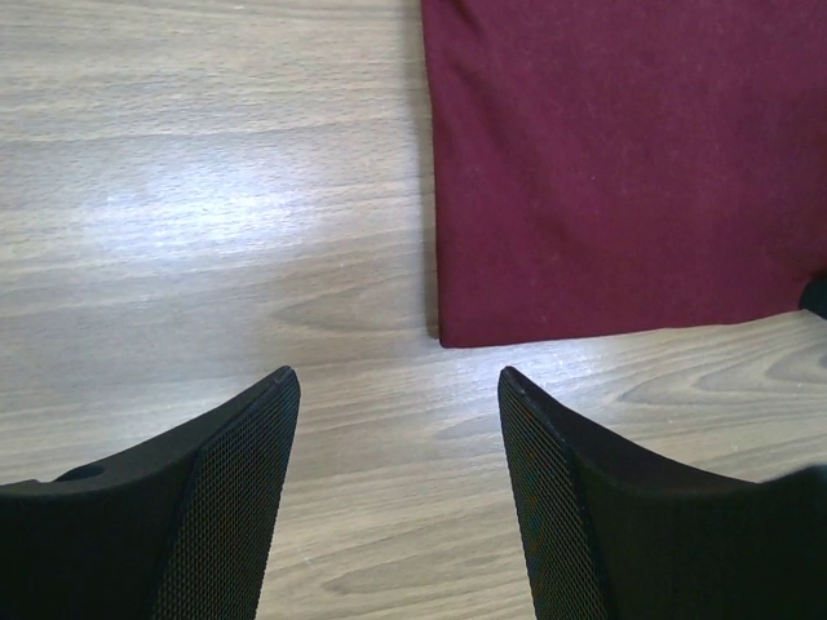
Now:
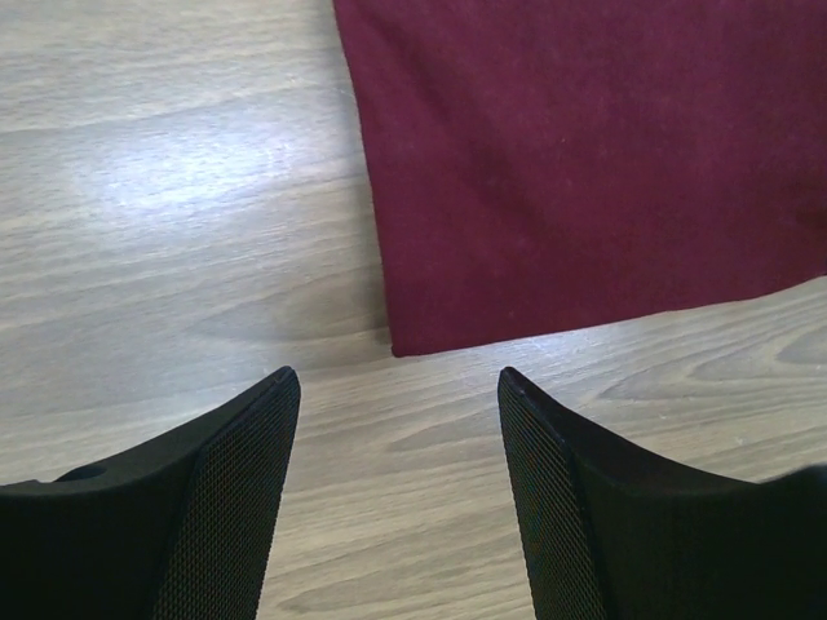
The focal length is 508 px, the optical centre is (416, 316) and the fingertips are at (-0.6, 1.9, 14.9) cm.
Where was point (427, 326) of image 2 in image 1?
[474, 324]
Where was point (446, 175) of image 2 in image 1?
[501, 195]
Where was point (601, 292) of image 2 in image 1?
[619, 306]
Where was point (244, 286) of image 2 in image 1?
[327, 279]
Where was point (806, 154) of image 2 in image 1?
[781, 207]
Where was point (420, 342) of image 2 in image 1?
[471, 338]
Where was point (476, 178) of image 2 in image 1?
[523, 201]
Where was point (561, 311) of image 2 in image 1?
[584, 320]
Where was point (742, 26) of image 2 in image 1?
[734, 102]
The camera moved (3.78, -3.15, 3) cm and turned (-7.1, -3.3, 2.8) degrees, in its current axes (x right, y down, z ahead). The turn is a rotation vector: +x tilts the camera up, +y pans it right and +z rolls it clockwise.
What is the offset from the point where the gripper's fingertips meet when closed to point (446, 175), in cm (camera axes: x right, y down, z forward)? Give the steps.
Same point in image 1: (501, 195)
Lens distortion: small
Without the rotation = (501, 195) rotated by (7.1, 3.3, -2.8) degrees = (527, 119)
Parallax in x = 527 - 446 = 81 px
Pixels from centre = 527 - 416 = 111 px
Depth = (focal length * move right - pixels from centre * move ahead) / parallax = (508 * 3.78 - 111 * 3) / 81 = (1920.24 - 333) / 81 = 1587.24 / 81 = 19.6 cm
Right of the camera = (x - centre x) * depth / focal length = (446 - 416) * 19.6 / 508 = 1.2 cm
Down from the camera = (y - centre y) * depth / focal length = (175 - 316) * 19.6 / 508 = -5.4 cm
From the fingertips = (right, down, depth) - fingertips = (1.2, -5.4, 19.6) - (-0.6, 1.9, 14.9) = (1.8, -7.3, 4.7) cm
Between the fingers? no
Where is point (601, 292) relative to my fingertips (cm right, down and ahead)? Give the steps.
Same point in image 1: (619, 306)
Lens distortion: small
Without the rotation = (619, 306) rotated by (7.1, 3.3, -2.8) degrees = (654, 230)
Parallax in y = 230 - 292 = -62 px
Pixels from centre = 230 - 316 = -86 px
Depth = (focal length * move down - pixels from centre * move ahead) / parallax = (508 * (-3.15) - (-86) * 3) / (-62) = (-1600.2 - (-258)) / (-62) = -1342.2 / (-62) = 21.6 cm
Right of the camera = (x - centre x) * depth / focal length = (601 - 416) * 21.6 / 508 = 7.9 cm
Down from the camera = (y - centre y) * depth / focal length = (292 - 316) * 21.6 / 508 = -1.0 cm
From the fingertips = (right, down, depth) - fingertips = (7.9, -1.0, 21.6) - (-0.6, 1.9, 14.9) = (8.5, -2.9, 6.7) cm
Between the fingers? no
